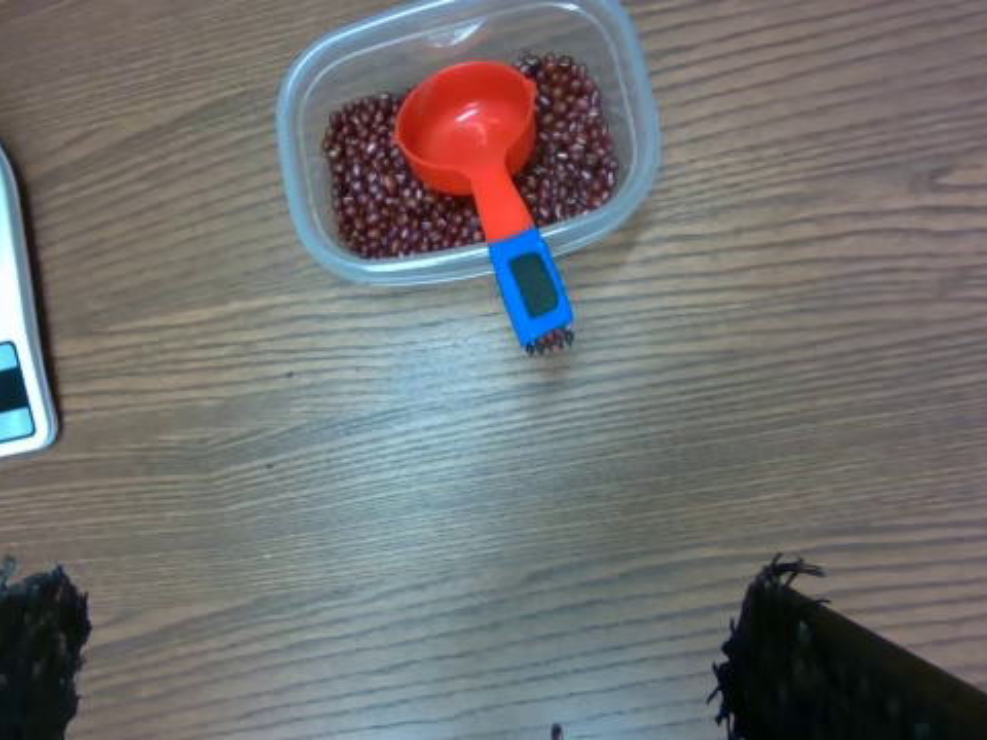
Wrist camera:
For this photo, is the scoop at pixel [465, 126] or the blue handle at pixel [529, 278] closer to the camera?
the blue handle

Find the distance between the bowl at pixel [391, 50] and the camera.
30.2 centimetres

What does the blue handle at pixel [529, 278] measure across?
2.3 centimetres

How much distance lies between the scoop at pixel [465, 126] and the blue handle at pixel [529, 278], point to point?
11.2 centimetres

